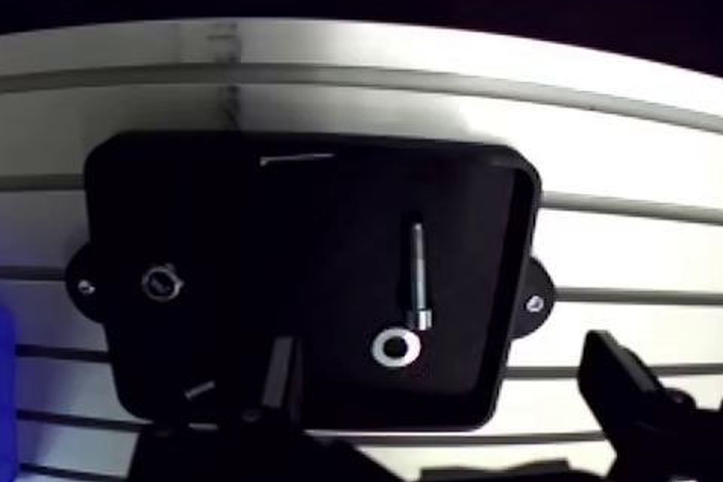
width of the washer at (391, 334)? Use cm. 2.4 centimeters
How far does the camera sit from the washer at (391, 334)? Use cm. 28.5 centimeters
